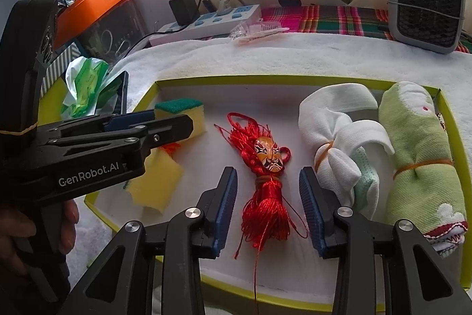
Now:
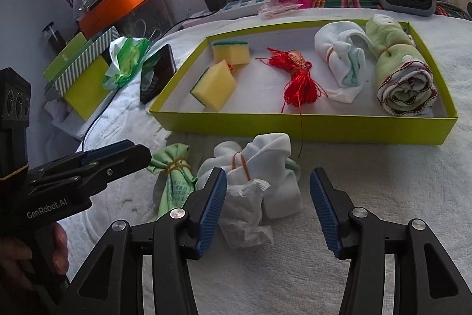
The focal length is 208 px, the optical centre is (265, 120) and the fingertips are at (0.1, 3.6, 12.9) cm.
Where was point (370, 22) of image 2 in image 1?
[393, 95]
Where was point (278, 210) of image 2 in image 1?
out of view
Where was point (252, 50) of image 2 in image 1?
[210, 109]
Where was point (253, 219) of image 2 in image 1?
out of view
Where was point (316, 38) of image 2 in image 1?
[302, 113]
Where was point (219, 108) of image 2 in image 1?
[162, 208]
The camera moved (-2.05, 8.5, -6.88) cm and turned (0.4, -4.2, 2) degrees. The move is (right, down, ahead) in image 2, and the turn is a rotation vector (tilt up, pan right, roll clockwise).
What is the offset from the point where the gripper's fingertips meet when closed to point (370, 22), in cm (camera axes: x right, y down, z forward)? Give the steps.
In image 1: (393, 95)
Lens distortion: too large to triangulate
Estimated depth ≈ 17.8 cm
Right of the camera ≈ 10.9 cm
Down from the camera ≈ -10.2 cm
From the fingertips = (right, down, depth) − fingertips = (10.9, -10.2, 17.8) − (0.1, 3.6, 12.9) = (10.8, -13.8, 4.9) cm
Would the fingertips close on that exact spot? no
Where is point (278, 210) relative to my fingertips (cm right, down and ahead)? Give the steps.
In image 1: out of view, so can't triangulate
Estimated depth ≈ 12.7 cm
Right of the camera ≈ 0.9 cm
Down from the camera ≈ 5.9 cm
From the fingertips = (right, down, depth) − fingertips = (0.9, 5.9, 12.7) − (0.1, 3.6, 12.9) = (0.8, 2.3, -0.2) cm
Would the fingertips close on that exact spot? no
